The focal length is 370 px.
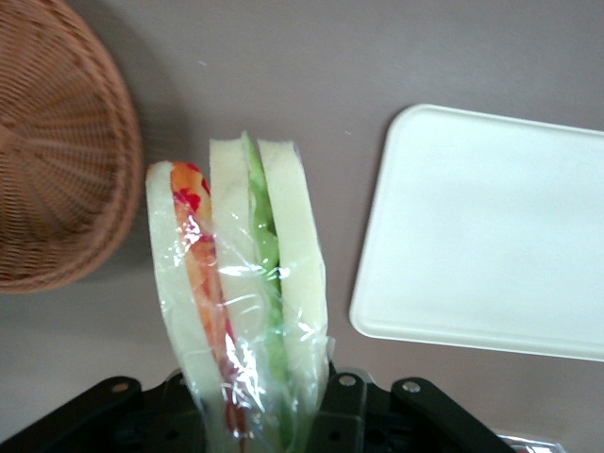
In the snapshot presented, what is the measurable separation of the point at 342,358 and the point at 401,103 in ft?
1.004

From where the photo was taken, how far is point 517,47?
13.19 inches

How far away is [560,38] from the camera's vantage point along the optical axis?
33.3 centimetres

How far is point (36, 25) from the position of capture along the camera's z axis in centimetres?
30.9

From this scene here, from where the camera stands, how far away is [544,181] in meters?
0.379

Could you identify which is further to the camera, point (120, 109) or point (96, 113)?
point (96, 113)

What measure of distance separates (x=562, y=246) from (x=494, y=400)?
0.228m

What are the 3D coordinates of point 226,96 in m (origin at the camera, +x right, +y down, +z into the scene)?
(-0.074, -0.128, 0.346)

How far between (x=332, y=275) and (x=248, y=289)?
1.050 ft

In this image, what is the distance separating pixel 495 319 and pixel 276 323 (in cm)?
42.3

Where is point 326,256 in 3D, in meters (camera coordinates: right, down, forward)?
(0.024, 0.027, 0.408)

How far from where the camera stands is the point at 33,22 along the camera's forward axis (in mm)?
308

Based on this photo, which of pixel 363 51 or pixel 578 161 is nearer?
pixel 363 51

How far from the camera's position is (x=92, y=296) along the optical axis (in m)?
0.423

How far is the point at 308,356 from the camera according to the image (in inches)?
3.97

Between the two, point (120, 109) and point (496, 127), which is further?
point (496, 127)

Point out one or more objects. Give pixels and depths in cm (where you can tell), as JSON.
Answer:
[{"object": "clear-wrapped sandwich", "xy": [241, 284]}, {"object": "reddish-brown wicker basket", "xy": [57, 160], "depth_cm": 35.0}, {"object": "cream-beige tray", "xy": [491, 237], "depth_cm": 40.1}]

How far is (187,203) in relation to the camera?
0.107m
